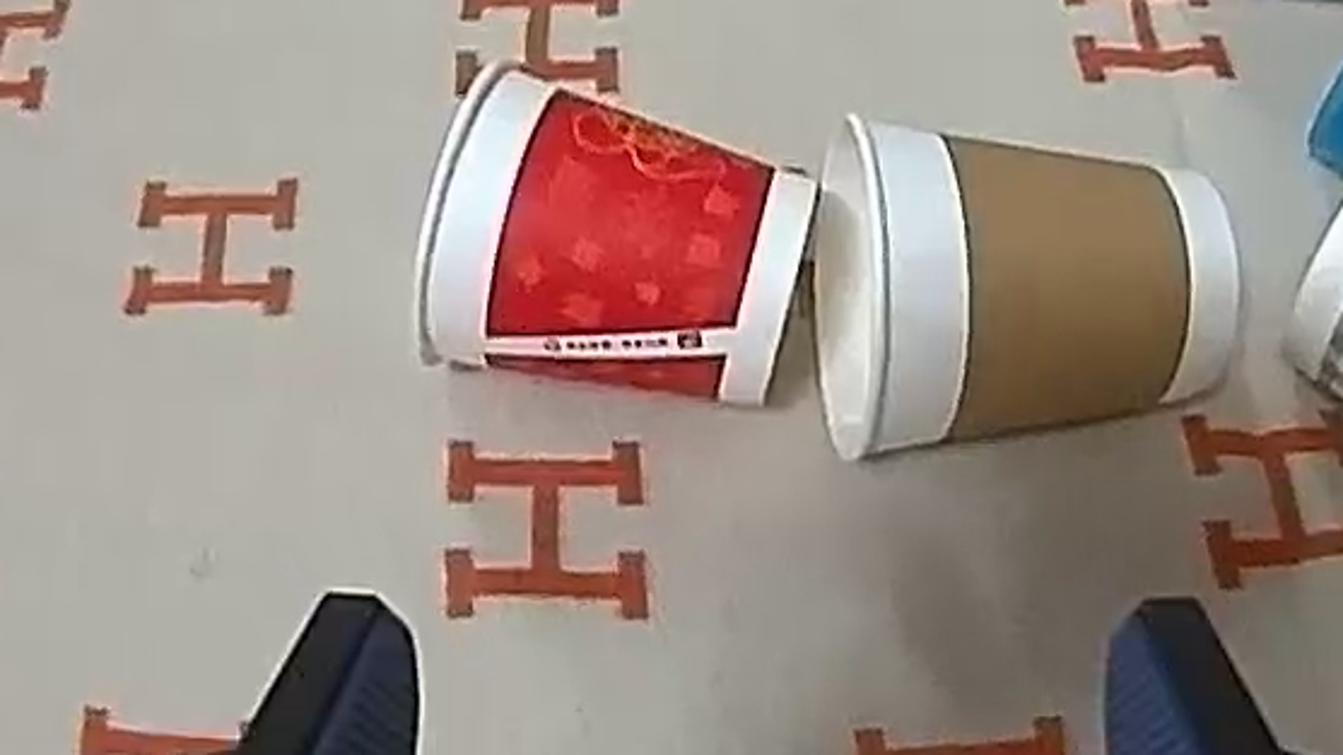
Am I right that the red paper cup near (611,249) is wider than 0.06 m?
a) No
b) Yes
=> b
Range to the red paper cup near (611,249)?
a) 1.12 m
b) 0.17 m
c) 0.59 m
d) 0.32 m
=> d
